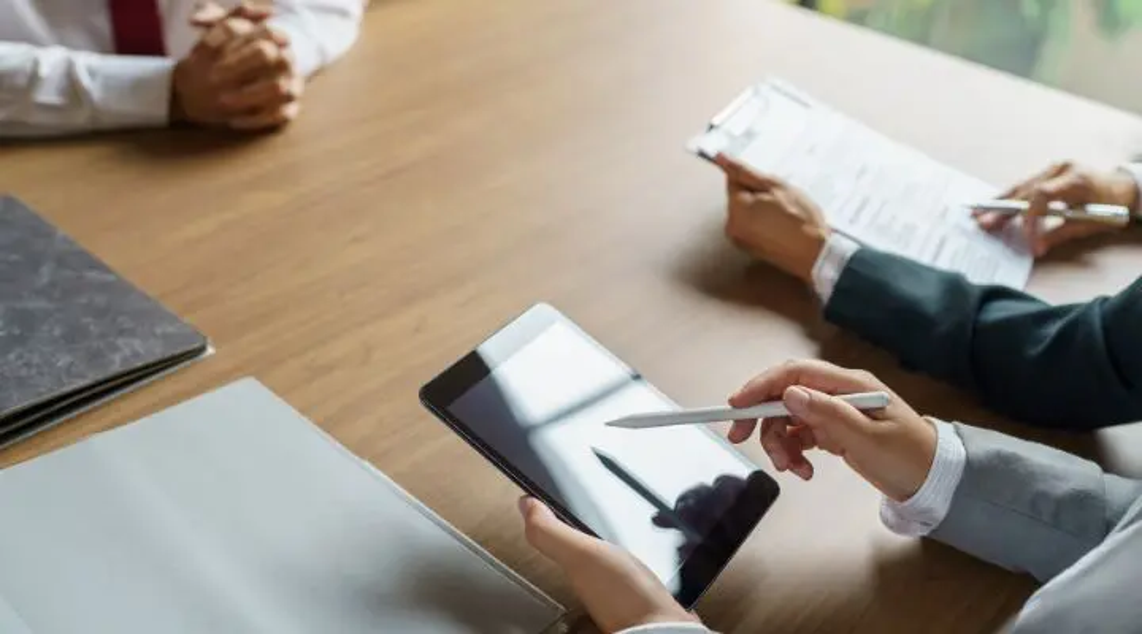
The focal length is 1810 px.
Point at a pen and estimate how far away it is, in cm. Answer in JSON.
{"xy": [736, 414], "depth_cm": 101.4}
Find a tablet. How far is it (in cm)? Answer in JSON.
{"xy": [601, 463], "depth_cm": 100.7}
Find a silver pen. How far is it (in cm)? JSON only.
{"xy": [1061, 211], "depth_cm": 127.4}
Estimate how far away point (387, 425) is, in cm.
106.5
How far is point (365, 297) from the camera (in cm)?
115.9
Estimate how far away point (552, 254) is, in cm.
122.0
